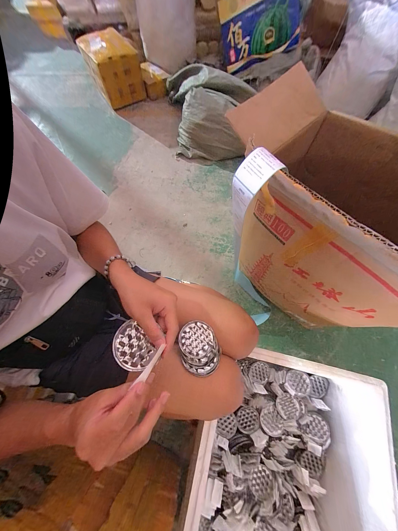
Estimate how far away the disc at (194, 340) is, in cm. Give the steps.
Edges: (197, 321), (196, 358)
Physical size: about 8.3 cm
Apparent size = sqrt((197 - 196)^2 + (358 - 321)^2) = 37 px
Focal length: about 190 px
Distance = focal length * physical size / apparent size = 190 * 8.3 / 37 = 42.6 cm
